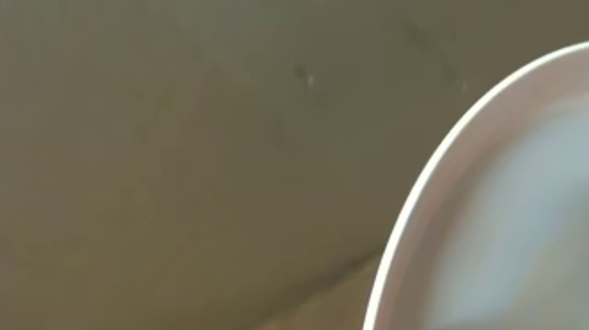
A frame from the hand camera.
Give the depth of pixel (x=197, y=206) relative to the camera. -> I'd say 65.1cm.
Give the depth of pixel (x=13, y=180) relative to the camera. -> I'd say 64.7cm.
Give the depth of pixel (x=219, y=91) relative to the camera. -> I'd say 55.5cm.
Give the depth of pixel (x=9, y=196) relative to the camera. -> I'd say 66.1cm.
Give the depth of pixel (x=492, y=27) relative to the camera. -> I'd say 49.6cm.
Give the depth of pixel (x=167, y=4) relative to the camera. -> I'd say 50.5cm.
